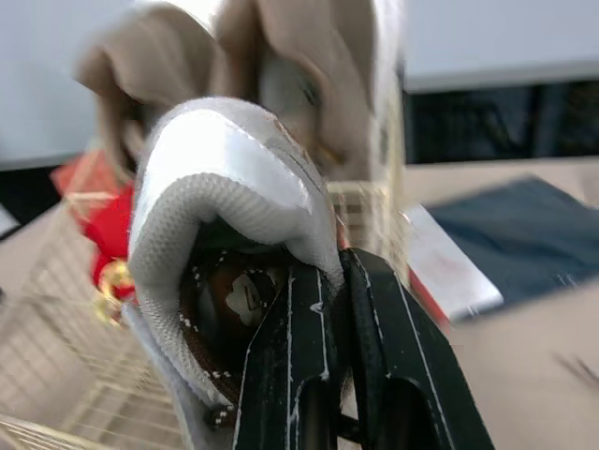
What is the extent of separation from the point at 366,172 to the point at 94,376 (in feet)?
1.092

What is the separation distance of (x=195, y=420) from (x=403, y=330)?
2.14 inches

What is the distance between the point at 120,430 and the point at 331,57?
1.082 ft

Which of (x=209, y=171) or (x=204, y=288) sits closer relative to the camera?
(x=209, y=171)

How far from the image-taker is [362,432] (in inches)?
2.37

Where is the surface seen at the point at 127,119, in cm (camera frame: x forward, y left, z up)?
(23.7, 11.4, 7.1)

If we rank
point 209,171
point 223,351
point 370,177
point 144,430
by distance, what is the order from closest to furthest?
1. point 209,171
2. point 223,351
3. point 370,177
4. point 144,430

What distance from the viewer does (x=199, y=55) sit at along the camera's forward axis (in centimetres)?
21.3

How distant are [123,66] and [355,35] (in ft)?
0.402

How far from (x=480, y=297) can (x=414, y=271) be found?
0.206 feet

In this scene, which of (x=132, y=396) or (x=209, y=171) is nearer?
(x=209, y=171)

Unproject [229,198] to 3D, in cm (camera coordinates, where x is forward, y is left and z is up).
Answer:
(6.1, 1.2, 0.5)

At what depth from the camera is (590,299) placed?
0.316 metres

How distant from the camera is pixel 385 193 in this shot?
0.198 metres

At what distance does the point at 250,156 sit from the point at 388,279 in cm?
3.8

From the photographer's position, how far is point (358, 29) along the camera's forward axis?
0.573 feet

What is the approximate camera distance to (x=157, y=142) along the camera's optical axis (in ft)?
0.229

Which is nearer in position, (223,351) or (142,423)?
(223,351)

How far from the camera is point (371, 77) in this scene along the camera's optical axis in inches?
7.43

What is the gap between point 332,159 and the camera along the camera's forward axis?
8.24 inches

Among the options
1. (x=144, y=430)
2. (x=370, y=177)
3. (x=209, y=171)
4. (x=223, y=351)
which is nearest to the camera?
(x=209, y=171)

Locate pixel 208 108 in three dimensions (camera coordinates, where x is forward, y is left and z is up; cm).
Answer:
(6.9, 1.8, 2.3)

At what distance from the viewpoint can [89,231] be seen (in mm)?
181
